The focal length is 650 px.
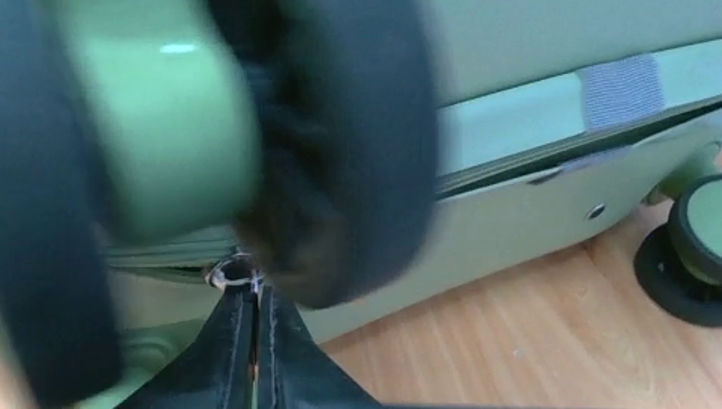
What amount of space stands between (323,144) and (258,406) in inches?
1.58

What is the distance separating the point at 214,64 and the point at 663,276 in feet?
0.99

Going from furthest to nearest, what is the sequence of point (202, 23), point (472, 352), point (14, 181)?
1. point (472, 352)
2. point (202, 23)
3. point (14, 181)

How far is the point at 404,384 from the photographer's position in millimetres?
265

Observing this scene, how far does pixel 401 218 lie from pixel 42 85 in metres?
0.04

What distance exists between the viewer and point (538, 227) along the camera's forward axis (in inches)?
10.52

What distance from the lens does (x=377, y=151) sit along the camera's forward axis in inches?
2.45

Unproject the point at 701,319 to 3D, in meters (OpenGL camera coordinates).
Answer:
(0.155, -0.053, -0.324)

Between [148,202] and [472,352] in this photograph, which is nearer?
[148,202]

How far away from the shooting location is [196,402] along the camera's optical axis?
0.265ft

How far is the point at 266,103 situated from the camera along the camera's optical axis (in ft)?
0.23

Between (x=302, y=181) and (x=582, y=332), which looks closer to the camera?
(x=302, y=181)

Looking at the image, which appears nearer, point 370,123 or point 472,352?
point 370,123

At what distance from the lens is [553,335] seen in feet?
0.99

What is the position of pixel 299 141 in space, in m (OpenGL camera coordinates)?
(-0.007, 0.007, -0.068)

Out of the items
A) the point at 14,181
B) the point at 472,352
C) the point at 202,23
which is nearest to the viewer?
the point at 14,181

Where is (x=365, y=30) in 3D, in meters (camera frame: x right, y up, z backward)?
(0.000, 0.016, -0.061)

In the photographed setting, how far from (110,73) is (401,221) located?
35mm

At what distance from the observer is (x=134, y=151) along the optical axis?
66 millimetres

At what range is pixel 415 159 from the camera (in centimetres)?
6.4

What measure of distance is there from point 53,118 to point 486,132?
13.8 centimetres

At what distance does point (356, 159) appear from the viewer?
6.2cm
